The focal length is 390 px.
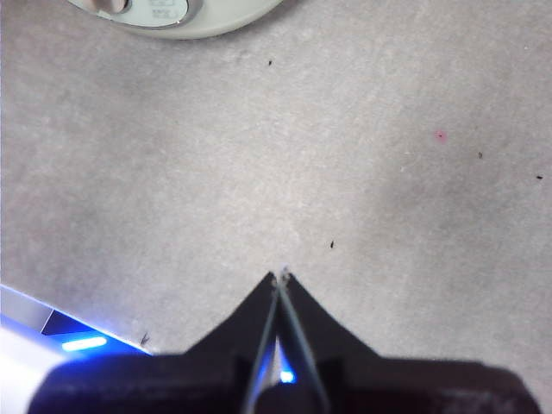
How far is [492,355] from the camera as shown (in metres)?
0.308

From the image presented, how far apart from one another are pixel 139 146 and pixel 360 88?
0.645 ft

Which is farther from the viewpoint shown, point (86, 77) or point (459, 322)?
point (86, 77)

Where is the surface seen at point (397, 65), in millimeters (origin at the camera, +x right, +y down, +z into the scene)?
(101, -125, 346)

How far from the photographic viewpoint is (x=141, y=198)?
32.0 cm

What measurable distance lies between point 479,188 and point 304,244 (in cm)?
15.6

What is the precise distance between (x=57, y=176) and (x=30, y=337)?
129 millimetres

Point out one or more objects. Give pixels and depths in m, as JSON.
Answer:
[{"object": "pot", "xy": [172, 13], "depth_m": 0.270}]

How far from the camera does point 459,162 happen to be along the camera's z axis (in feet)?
1.091

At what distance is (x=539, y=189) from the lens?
331 millimetres

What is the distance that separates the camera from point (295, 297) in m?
0.107

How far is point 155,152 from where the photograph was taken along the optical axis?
327 mm

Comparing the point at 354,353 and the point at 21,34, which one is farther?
the point at 21,34

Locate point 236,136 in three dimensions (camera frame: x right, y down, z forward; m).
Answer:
(-0.039, -0.059, 0.331)

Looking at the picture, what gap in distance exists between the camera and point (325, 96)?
1.114 ft

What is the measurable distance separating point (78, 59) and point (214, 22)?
13.1 centimetres

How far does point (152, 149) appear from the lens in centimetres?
32.7

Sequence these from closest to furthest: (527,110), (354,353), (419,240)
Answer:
1. (354,353)
2. (419,240)
3. (527,110)
